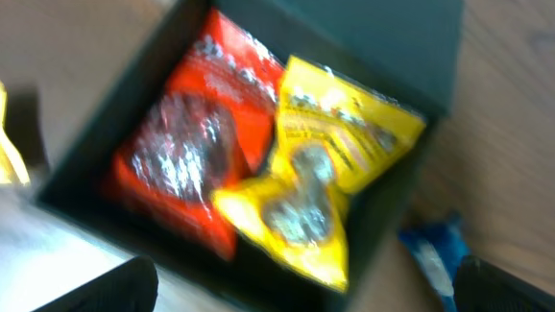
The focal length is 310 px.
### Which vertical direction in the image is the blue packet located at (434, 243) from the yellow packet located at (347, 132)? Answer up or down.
Down.

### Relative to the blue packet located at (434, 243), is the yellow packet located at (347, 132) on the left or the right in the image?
Left.

